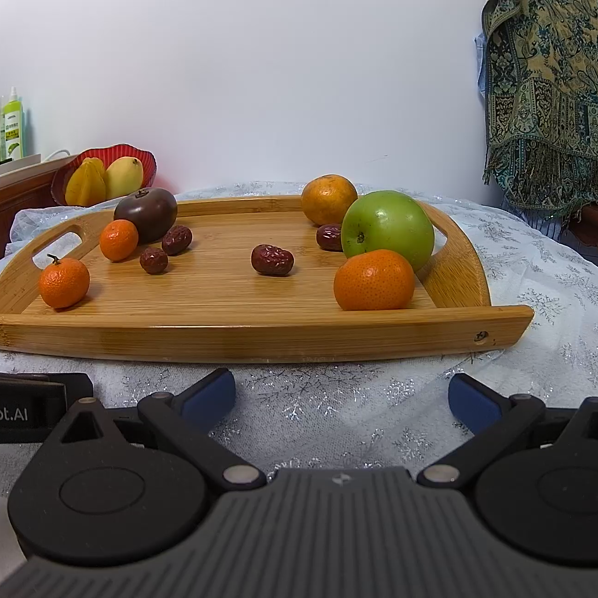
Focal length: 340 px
Along its longest axis, how long is the dark purple fruit at 271,260, in cm?
3 cm

I need the actual distance from the bamboo tray at 232,301 to the patterned shawl at 572,69, not the on-screen one. Measure in cm.
83 cm

will need to grip the dark purple fruit at 271,260, how wide is it
Measure in cm.
2 cm

